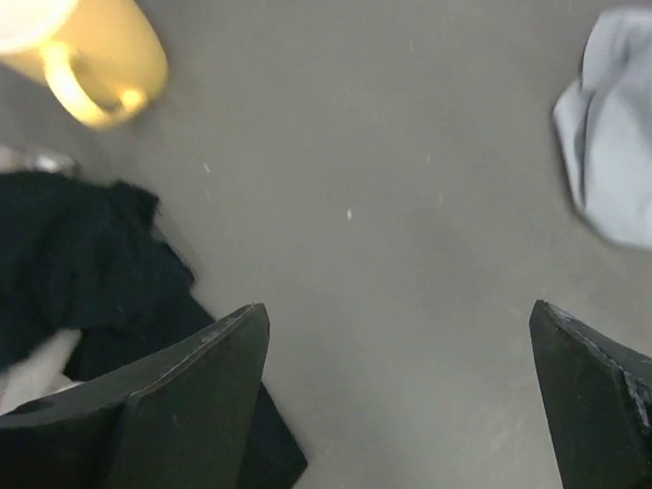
sideways alignment to the black garment at pixel 76,259 (cm) = 18.7 to the left
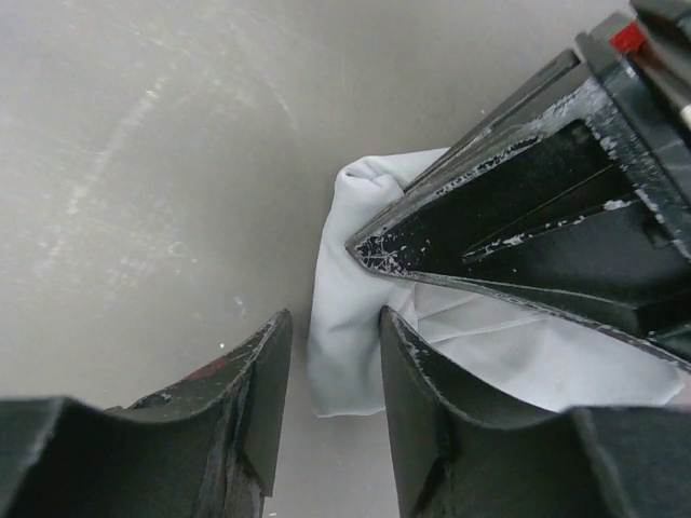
sideways alignment to the cloth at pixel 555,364 (cm) = 9.6 to the right
